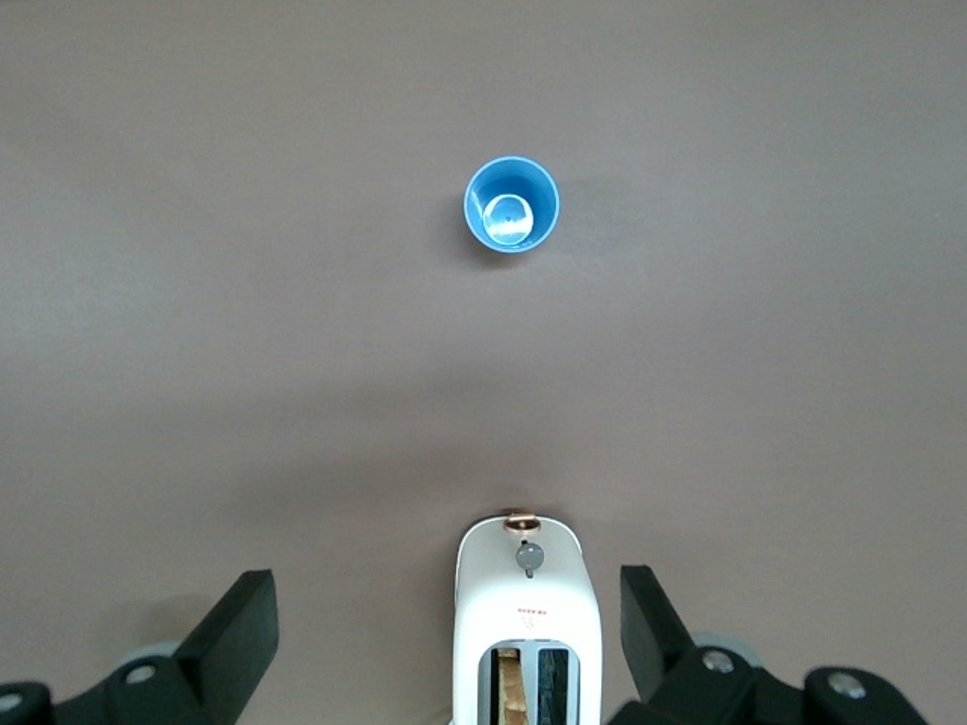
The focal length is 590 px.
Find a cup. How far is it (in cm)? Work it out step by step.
Pixel: (511, 200)
Endpoints: (477, 239), (545, 171)
Size in pixels = √((545 − 477)² + (239 − 171)²) = 96 px
Real size ≈ 9.5 cm
Depth = focal length × real size ÷ size in pixels = 590 × 9.5 ÷ 96 = 58.4 cm
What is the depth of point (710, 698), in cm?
9.5
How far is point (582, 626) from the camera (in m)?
0.51
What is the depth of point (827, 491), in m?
0.65
